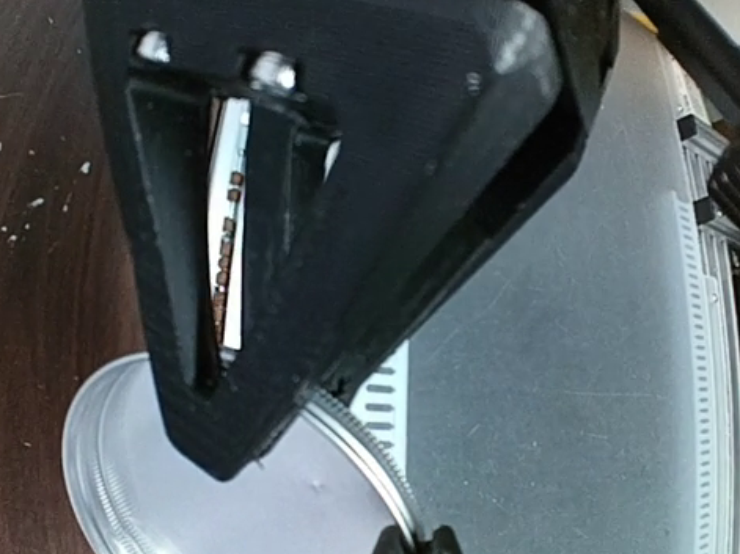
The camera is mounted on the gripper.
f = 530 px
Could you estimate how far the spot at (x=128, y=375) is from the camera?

10.2 cm

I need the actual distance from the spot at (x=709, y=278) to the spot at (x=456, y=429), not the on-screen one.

38.9 cm

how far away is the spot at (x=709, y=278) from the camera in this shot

50.8 cm

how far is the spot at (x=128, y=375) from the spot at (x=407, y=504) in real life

6.2 cm

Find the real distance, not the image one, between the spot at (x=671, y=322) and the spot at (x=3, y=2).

59.9 cm

